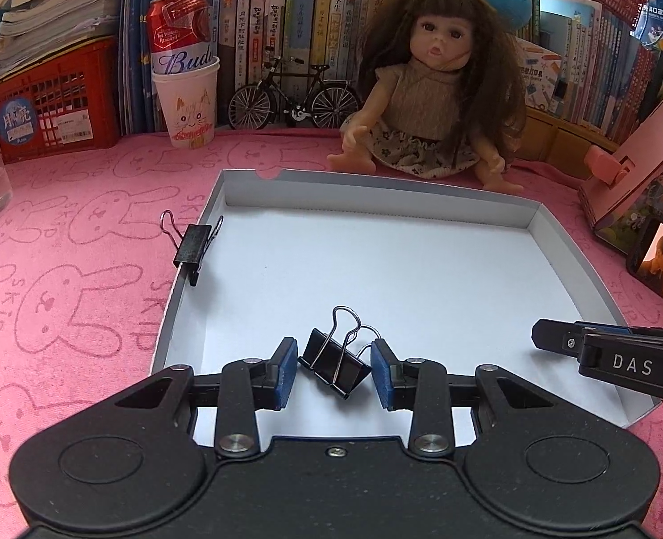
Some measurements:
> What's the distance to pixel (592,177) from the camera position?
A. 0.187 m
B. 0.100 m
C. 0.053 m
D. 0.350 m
D. 0.350 m
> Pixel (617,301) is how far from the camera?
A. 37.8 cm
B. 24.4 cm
B. 24.4 cm
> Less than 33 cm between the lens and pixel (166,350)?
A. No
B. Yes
B. Yes
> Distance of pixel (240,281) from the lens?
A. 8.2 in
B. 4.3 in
A. 8.2 in
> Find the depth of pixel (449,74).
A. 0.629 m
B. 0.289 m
B. 0.289 m
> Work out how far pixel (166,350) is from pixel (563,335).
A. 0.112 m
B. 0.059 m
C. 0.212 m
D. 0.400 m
C. 0.212 m
